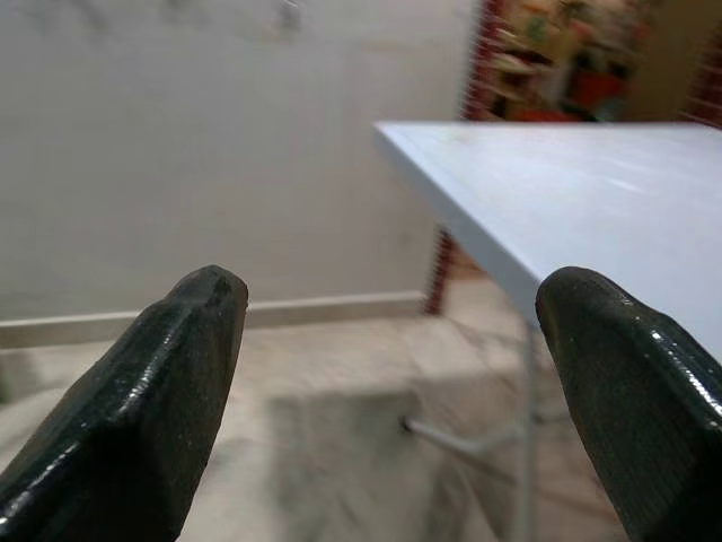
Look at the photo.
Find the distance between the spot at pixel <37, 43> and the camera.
About 952 mm
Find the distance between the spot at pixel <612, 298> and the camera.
About 82 mm
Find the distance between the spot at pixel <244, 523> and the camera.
About 902 mm
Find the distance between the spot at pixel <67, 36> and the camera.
About 956 mm
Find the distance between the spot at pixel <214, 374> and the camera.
About 82 mm
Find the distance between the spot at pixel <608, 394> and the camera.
About 75 mm
